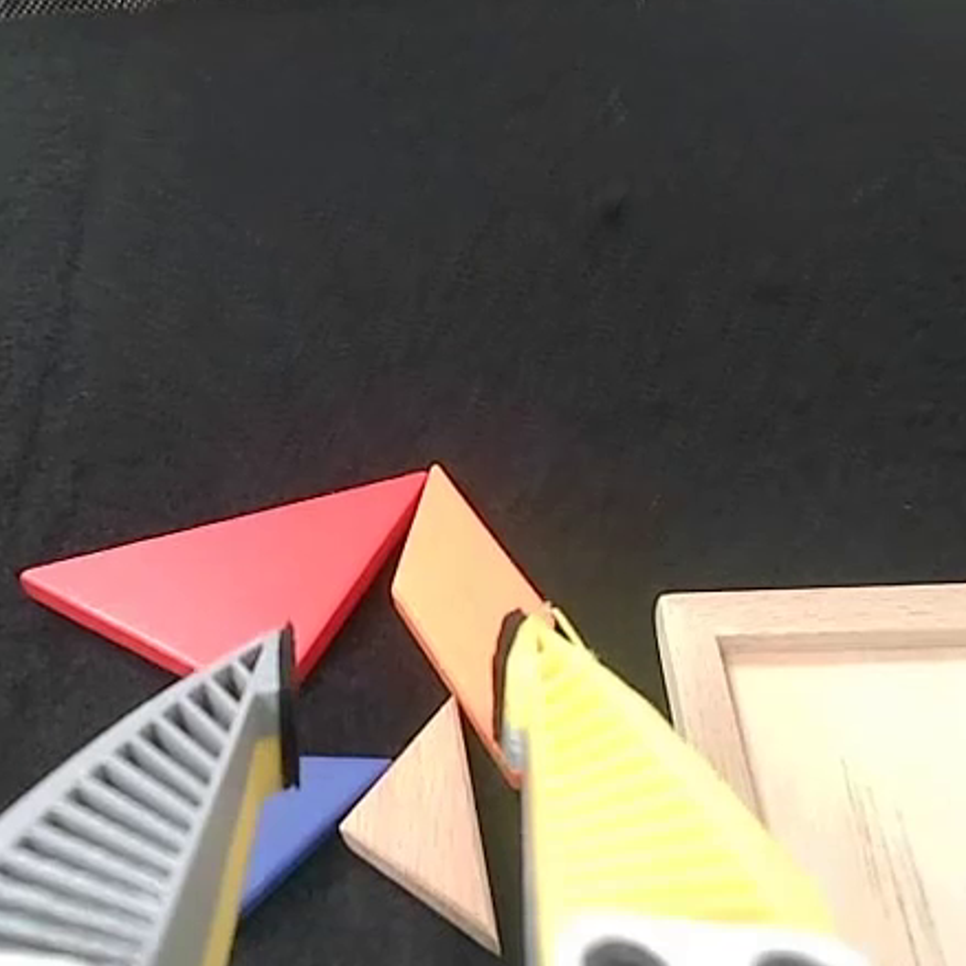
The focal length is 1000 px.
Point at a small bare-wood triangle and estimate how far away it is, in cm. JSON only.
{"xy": [430, 826], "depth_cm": 17.9}
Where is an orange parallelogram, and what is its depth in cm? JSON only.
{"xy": [463, 579], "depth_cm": 20.6}
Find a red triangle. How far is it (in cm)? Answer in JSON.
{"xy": [227, 579], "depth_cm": 20.9}
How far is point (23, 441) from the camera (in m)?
0.250
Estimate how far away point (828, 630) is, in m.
0.194
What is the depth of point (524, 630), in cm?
13.4
